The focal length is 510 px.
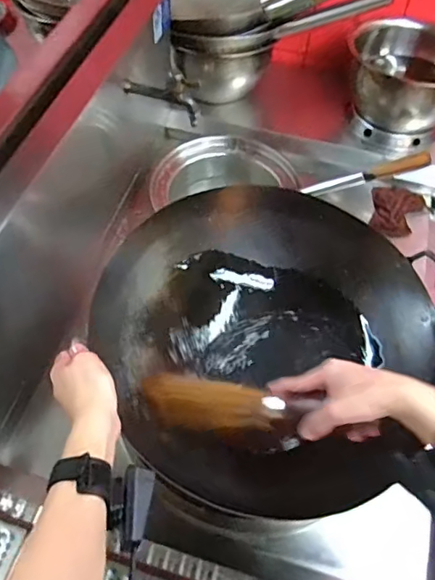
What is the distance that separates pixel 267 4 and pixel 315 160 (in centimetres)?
34.4

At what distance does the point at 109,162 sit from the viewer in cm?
111.2

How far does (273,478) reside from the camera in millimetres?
649

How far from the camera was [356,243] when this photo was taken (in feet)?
2.777

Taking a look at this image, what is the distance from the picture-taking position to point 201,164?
108.6 centimetres

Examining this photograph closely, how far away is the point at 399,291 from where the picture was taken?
0.806 meters

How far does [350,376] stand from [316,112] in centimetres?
107.9

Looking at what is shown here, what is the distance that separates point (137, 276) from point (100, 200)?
39.7 cm

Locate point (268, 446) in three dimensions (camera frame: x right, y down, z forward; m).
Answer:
(0.066, 0.201, 0.661)

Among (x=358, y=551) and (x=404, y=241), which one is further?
(x=404, y=241)

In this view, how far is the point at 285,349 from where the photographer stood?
0.862 m

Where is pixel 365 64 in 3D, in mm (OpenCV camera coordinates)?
(317, -486, 1120)

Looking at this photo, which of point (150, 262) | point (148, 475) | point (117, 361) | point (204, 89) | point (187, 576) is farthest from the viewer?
point (187, 576)

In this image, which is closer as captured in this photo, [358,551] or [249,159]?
[358,551]

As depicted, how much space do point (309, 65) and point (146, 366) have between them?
995mm

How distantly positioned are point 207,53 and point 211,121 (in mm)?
175

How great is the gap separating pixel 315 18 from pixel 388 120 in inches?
10.73

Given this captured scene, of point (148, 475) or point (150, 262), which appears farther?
point (150, 262)

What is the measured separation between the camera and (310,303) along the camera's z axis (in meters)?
0.884

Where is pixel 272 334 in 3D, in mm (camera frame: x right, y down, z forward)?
(93, 76, 874)

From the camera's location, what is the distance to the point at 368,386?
542 millimetres

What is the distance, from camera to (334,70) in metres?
1.348

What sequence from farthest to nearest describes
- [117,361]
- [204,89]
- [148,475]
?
[204,89]
[117,361]
[148,475]
